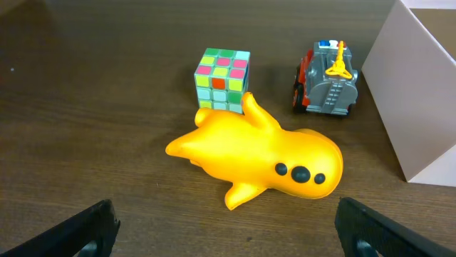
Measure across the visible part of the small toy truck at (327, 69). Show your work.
Actual size ≈ 8.4 cm
Opposite edges: (323, 112), (331, 40)
Apparent size = √((331 − 323)² + (112 − 40)²) = 72 px
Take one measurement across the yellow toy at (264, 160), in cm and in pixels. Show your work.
Actual size ≈ 12.0 cm
Opposite edges: (205, 108), (306, 198)
Apparent size = √((306 − 205)² + (198 − 108)²) = 135 px
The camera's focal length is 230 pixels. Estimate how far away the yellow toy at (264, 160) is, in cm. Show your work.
Distance = focal length × actual size / apparent size = 230 × 12.0 / 135 = 20.4 cm
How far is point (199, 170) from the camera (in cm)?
24.1
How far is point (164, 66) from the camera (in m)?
0.361
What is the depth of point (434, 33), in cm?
28.6
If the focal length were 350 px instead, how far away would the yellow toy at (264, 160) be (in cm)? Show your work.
Distance = focal length × actual size / apparent size = 350 × 12.0 / 135 = 31.1 cm
